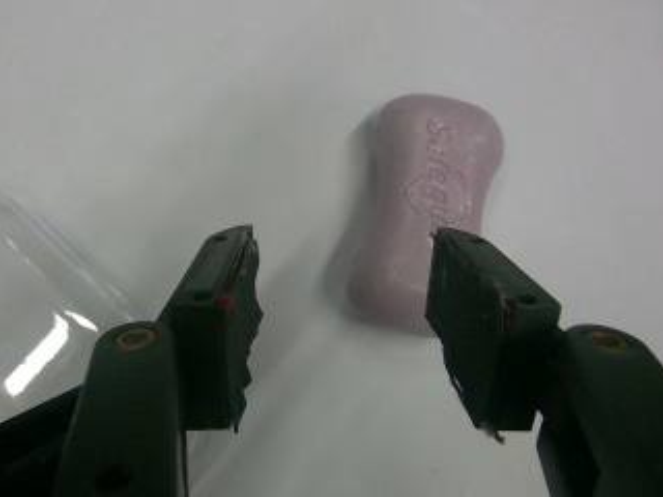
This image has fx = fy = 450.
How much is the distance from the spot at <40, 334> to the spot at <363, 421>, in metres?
0.130 m

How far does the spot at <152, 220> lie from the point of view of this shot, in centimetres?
18.2 cm

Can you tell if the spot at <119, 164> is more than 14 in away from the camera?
no

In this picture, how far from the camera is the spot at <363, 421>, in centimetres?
17.2 cm

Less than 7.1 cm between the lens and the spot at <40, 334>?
no

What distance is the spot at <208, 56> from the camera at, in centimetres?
20.1 cm

